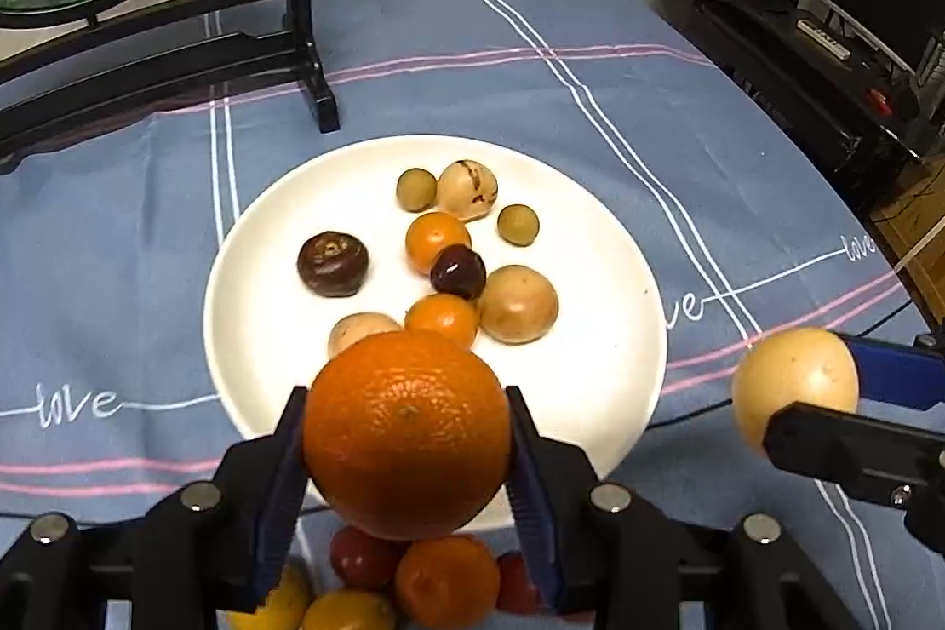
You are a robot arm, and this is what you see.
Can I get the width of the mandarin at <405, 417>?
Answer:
4.0 cm
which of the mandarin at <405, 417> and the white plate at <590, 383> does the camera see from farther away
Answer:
The white plate
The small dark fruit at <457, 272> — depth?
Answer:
26.7 cm
